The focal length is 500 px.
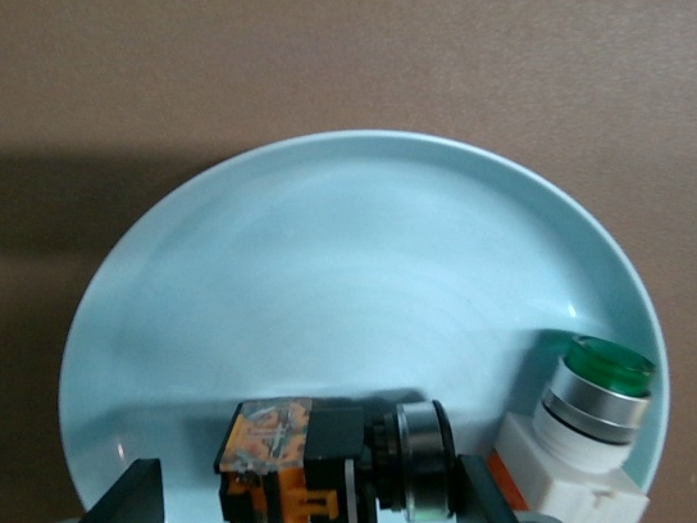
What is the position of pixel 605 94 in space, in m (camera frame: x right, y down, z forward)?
(0.073, -0.048, 0.143)

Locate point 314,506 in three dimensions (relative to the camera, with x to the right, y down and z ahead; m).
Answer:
(-0.009, 0.067, 0.133)

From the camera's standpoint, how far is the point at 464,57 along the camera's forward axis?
13.9 centimetres

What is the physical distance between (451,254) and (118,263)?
0.097 m

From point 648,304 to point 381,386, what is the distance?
83 mm

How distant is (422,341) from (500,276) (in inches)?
1.26

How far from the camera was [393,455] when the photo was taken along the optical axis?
14.2 centimetres

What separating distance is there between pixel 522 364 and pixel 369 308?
54 mm

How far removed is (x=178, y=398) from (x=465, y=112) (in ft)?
0.415

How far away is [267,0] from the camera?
135 millimetres

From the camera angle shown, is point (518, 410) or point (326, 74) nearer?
point (326, 74)

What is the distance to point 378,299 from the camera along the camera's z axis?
155 millimetres

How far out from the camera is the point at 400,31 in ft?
0.451

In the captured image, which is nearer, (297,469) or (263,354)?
(297,469)

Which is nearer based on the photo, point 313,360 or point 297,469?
point 297,469

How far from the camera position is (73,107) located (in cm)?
14.0

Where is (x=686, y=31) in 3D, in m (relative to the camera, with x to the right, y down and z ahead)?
(0.093, -0.063, 0.139)

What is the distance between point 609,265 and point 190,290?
12.4 cm

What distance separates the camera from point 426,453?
14.0cm

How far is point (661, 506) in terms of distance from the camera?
18.1 cm

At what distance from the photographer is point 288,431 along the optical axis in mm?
147
